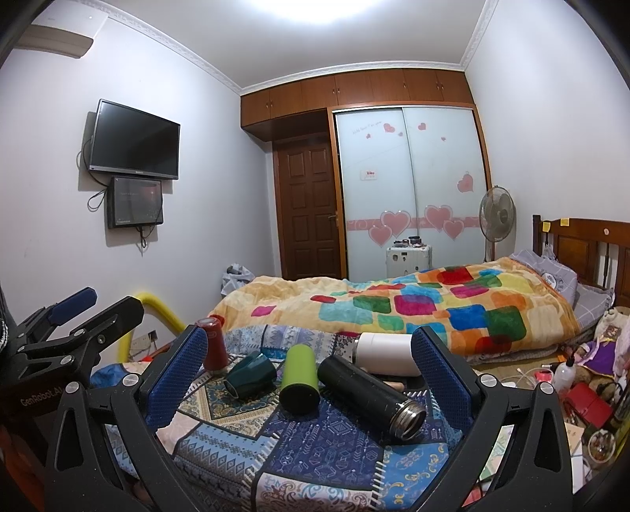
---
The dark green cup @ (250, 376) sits 1.3 ft from the camera.
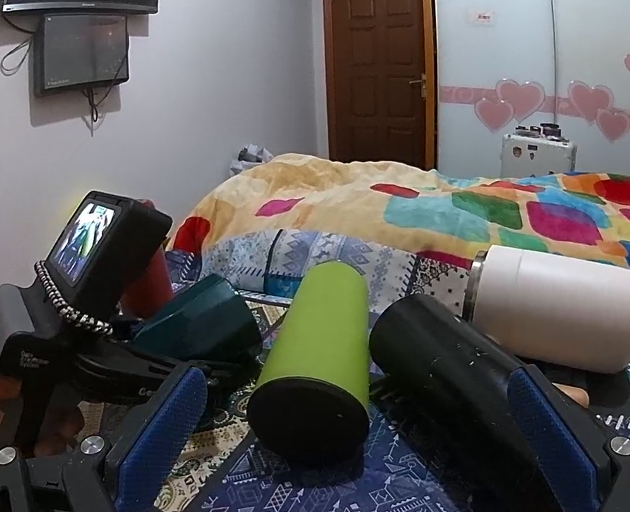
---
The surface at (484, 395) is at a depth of 0.5 ft.
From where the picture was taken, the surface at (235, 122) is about 6.3 ft away.
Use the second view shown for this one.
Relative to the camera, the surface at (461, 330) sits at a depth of 0.6 ft.
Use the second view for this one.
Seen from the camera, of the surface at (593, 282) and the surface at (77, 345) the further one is the surface at (593, 282).
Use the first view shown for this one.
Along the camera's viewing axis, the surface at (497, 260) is 3.5 ft out.
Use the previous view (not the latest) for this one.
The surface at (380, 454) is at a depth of 0.8 ft.
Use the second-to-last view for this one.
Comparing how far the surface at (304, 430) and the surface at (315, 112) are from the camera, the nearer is the surface at (304, 430).
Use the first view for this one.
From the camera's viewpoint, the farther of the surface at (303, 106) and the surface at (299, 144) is the surface at (299, 144).
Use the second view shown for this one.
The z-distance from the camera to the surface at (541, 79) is 5.0 ft.
